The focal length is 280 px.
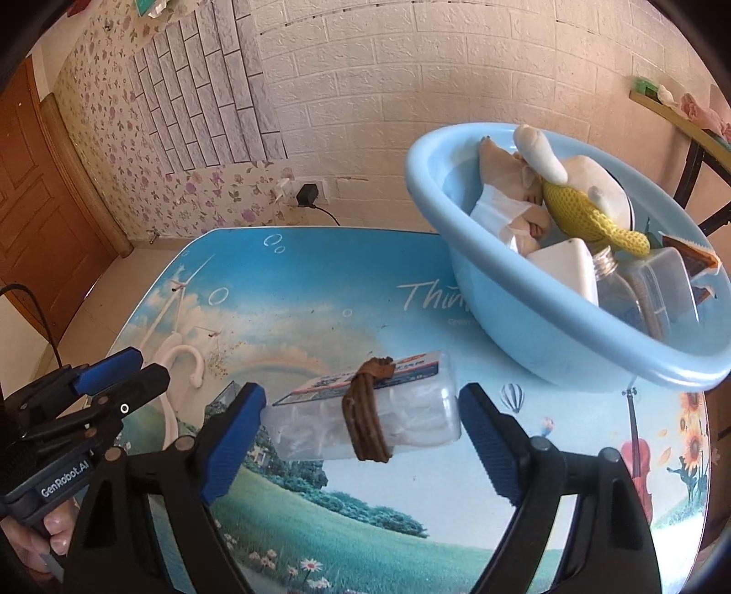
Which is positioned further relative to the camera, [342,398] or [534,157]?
[534,157]

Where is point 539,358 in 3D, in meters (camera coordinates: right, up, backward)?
(0.091, -0.026, -0.122)

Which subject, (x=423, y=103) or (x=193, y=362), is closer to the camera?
(x=193, y=362)

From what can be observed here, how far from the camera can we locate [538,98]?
1.238 feet

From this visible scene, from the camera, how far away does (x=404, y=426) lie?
0.092 m

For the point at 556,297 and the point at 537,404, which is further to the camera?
the point at 537,404

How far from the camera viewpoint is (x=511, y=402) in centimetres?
14.0

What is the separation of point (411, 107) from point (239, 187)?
2.129 feet

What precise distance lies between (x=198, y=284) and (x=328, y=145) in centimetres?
58.1

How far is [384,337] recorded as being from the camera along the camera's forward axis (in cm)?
18.1

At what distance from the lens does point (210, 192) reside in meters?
0.914

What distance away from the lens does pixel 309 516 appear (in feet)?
0.375

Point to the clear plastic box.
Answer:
[419,413]

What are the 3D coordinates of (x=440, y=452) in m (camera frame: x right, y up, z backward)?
(0.041, -0.076, -0.130)

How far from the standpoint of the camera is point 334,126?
60.4 centimetres

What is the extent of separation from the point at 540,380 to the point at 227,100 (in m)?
0.937

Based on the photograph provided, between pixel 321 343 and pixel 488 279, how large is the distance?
0.113 meters

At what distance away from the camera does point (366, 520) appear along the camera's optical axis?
0.111 metres
